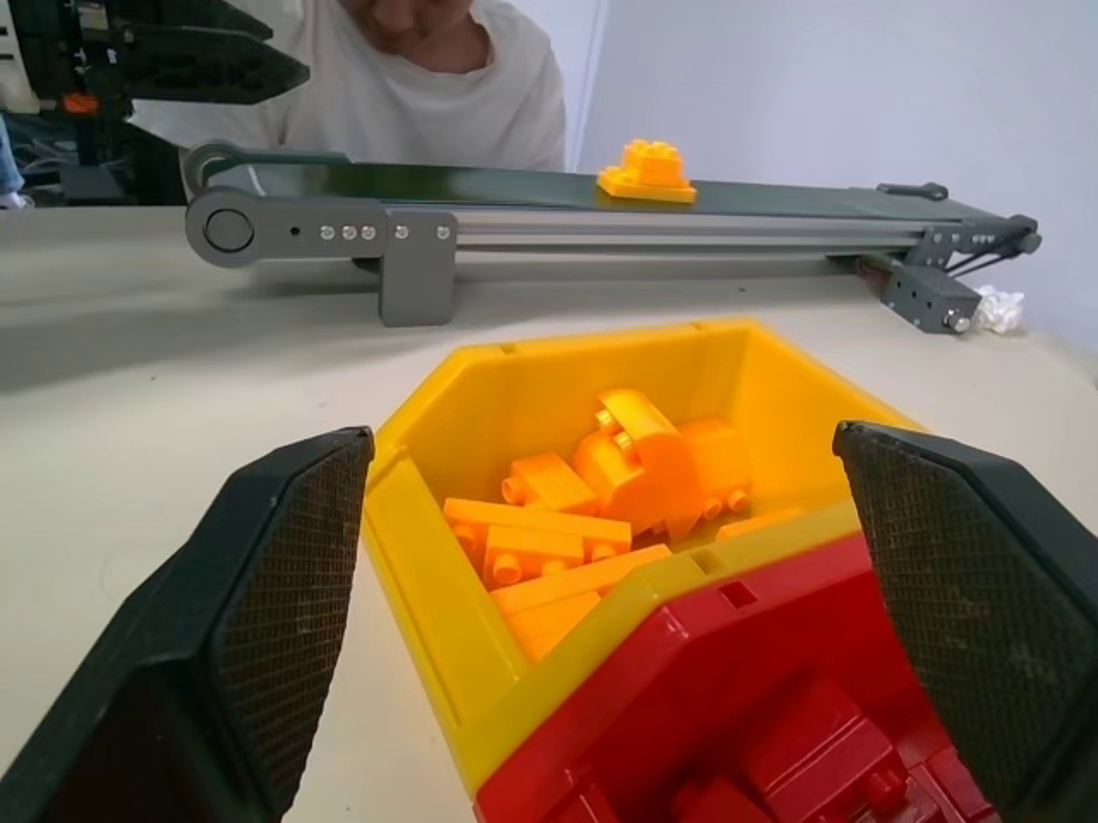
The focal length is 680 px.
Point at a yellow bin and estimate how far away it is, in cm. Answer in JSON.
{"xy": [498, 403], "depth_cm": 24.0}
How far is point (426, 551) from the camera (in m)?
0.201
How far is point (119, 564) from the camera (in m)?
0.224
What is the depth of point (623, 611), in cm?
14.7
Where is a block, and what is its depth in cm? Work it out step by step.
Position in the image: (542, 480)
Opposite edges: (509, 475), (588, 487)
Apparent size = √((588 − 509)² + (487 − 475)²) = 80 px
Physical size ≈ 3.0 cm
Distance = focal length × physical size / apparent size = 680 × 3.0 / 80 = 25.5 cm
